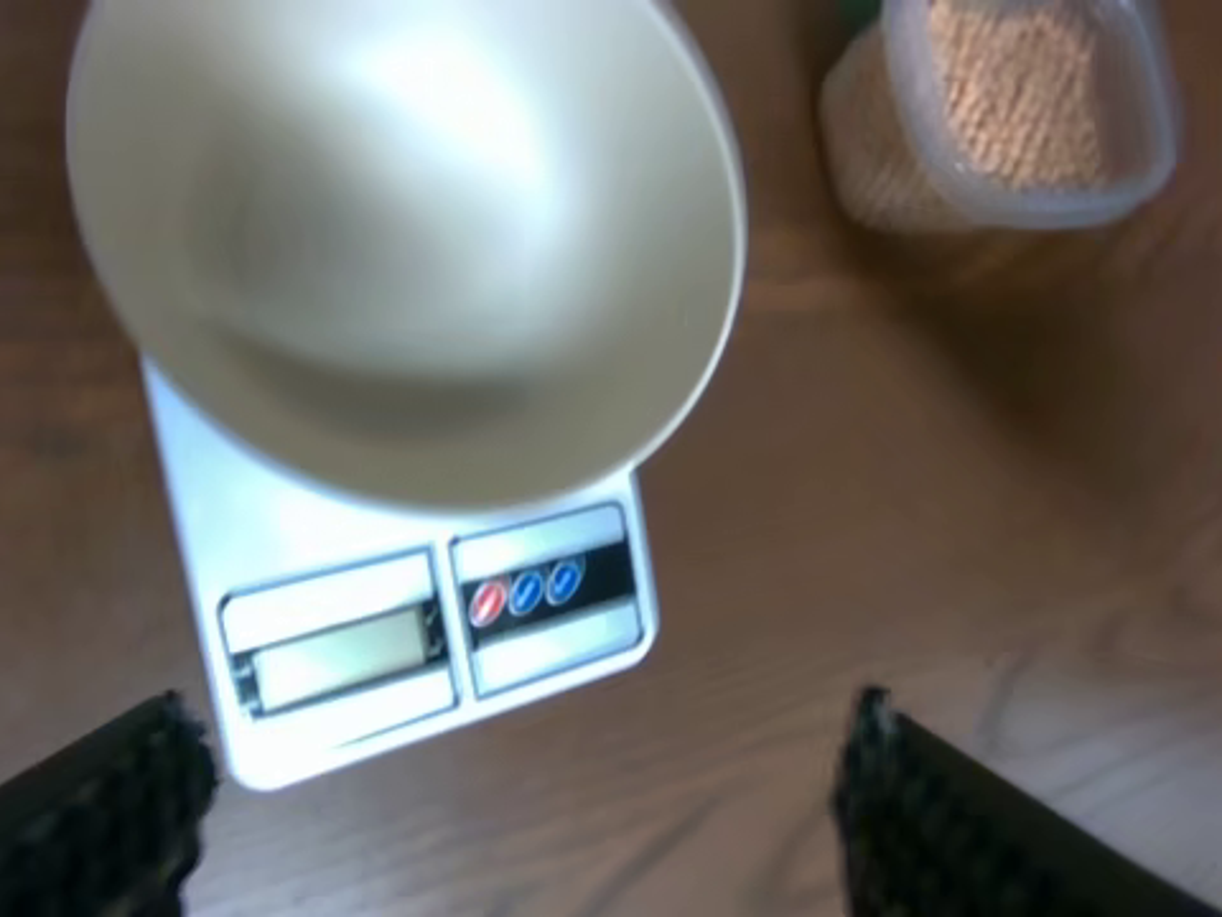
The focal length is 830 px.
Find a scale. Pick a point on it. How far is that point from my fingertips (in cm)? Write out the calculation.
Where the fingertips would meet: pixel (522, 752), depth ≈ 9.5 cm
Scale: pixel (398, 622), depth ≈ 26.5 cm
Forward = object depth - fingertip depth = 26.5 - 9.5 = 17.0 cm
Right of the fingertips ≈ -4.2 cm
Down from the fingertips ≈ 1.8 cm
Distance = sqrt(forward^2 + right^2 + down^2) = sqrt(17.0^2 + (-4.2)^2 + 1.8^2) = 17.6 cm
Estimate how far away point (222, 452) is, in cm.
24.5
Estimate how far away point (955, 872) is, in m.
0.07
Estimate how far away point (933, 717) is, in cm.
37.8
